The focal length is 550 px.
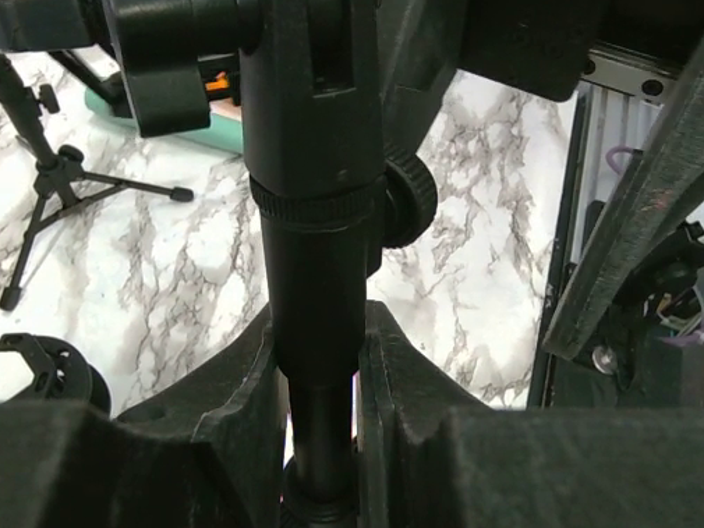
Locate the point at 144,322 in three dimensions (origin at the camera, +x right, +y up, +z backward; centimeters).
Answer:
(-18.7, -5.2, -49.2)

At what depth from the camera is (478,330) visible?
0.54 meters

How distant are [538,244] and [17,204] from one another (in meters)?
0.53

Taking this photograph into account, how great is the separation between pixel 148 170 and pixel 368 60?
0.54m

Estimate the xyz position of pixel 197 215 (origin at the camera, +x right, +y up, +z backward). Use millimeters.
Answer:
(-155, 49, -547)

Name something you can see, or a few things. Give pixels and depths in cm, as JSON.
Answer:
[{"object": "small tripod stand", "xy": [62, 184], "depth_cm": 47.8}]

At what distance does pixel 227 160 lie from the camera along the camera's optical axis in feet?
1.90

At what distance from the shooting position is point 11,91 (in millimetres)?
381

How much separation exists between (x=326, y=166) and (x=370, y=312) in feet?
0.18

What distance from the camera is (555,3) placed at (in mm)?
144

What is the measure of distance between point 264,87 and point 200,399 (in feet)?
0.15

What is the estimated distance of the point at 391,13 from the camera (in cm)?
12.2

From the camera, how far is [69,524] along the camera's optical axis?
0.03 m

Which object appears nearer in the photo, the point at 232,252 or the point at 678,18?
the point at 678,18

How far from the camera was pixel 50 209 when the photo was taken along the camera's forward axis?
20.65 inches

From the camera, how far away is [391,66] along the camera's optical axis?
12.3 centimetres

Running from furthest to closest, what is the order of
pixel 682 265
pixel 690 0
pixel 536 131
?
pixel 536 131 → pixel 682 265 → pixel 690 0

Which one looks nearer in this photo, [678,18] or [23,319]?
[678,18]
